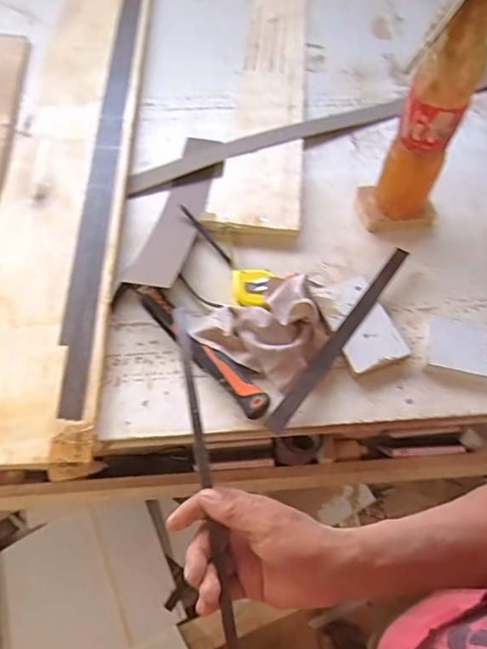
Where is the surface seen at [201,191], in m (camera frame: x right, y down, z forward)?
(-0.066, -0.209, 0.780)

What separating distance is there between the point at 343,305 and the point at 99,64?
2.093 feet

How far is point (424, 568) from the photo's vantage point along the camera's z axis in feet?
1.20

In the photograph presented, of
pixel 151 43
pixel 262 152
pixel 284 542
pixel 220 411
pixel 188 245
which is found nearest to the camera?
pixel 284 542

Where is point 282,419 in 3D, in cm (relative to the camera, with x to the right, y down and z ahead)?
(4.6, 11.2, 57.9)

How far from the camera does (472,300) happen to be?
690mm

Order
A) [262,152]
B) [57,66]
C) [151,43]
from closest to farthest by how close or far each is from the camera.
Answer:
[262,152] → [57,66] → [151,43]

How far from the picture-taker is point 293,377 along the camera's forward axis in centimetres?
61.3

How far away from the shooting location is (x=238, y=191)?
0.77 metres

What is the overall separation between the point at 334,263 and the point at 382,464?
0.33 meters

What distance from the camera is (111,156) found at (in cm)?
79.6

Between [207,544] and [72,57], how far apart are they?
909 millimetres

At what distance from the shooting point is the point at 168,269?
71.5 cm

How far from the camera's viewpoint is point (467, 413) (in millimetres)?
600

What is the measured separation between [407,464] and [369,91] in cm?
68.5

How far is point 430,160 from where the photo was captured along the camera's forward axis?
0.67m

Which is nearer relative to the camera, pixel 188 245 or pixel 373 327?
pixel 373 327

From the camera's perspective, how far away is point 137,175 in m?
0.83

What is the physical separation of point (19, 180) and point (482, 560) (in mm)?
776

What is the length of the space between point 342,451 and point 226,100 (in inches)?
26.28

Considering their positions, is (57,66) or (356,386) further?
(57,66)

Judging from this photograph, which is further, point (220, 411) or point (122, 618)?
point (122, 618)

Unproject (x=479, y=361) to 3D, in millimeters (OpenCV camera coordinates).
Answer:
(302, 47, 620)
